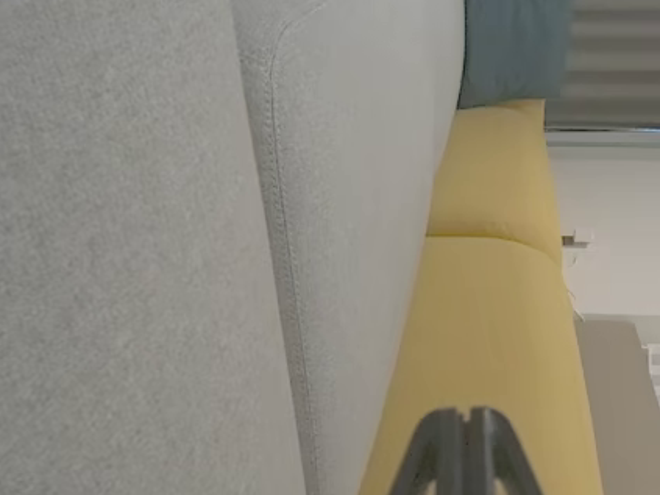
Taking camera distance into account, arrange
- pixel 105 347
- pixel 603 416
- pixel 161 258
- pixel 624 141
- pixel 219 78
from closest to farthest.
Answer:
pixel 105 347 < pixel 161 258 < pixel 219 78 < pixel 603 416 < pixel 624 141

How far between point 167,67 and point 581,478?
0.879 metres

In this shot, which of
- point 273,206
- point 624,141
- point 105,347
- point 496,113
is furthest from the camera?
point 624,141

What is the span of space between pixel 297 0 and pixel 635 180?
2653mm

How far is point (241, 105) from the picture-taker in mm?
421

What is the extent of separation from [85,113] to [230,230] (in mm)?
128

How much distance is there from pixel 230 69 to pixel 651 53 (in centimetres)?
364.7

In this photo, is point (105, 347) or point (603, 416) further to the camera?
point (603, 416)

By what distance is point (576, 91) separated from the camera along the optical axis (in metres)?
3.706

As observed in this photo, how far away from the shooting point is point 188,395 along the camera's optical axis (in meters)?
0.306

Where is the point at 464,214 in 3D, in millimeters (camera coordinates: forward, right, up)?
(1838, 321, 79)

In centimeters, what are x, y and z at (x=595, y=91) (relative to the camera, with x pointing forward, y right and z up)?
(369.4, 128.3, 76.1)

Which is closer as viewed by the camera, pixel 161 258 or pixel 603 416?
pixel 161 258

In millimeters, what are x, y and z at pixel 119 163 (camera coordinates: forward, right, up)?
(266, -66, 26)

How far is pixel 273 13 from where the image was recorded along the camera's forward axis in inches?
25.81

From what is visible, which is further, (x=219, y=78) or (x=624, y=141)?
(x=624, y=141)

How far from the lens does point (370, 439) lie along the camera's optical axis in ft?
2.898

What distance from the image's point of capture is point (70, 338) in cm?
23.2

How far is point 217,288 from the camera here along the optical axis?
34.5cm

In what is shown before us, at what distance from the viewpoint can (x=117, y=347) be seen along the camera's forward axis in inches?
10.12

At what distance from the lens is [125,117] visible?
274 millimetres

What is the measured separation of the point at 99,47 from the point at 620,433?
151.0 centimetres

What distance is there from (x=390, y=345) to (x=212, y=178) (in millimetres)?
647
